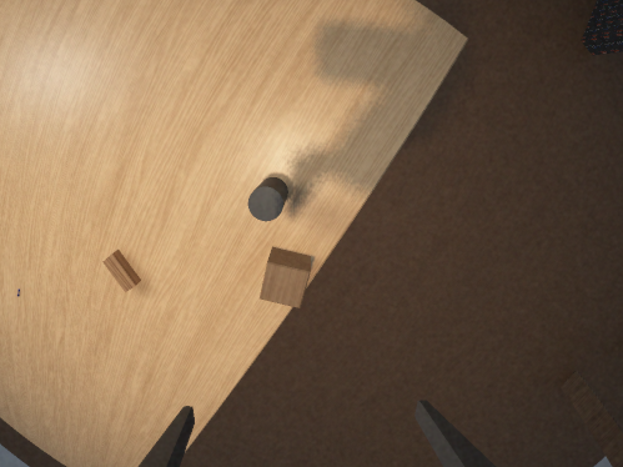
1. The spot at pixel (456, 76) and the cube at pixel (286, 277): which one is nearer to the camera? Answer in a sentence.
From the camera's viewpoint, the closer of the spot at pixel (456, 76) and the cube at pixel (286, 277) is the cube at pixel (286, 277).
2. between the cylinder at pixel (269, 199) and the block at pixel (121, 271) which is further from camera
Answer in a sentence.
Of the cylinder at pixel (269, 199) and the block at pixel (121, 271), the one farther from the camera is the block.
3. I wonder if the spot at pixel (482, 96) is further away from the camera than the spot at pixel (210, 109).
Yes.
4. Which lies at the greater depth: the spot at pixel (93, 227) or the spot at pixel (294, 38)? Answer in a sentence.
Out of the spot at pixel (93, 227) and the spot at pixel (294, 38), the one further from the camera is the spot at pixel (93, 227).
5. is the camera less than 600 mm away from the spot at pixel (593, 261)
No.
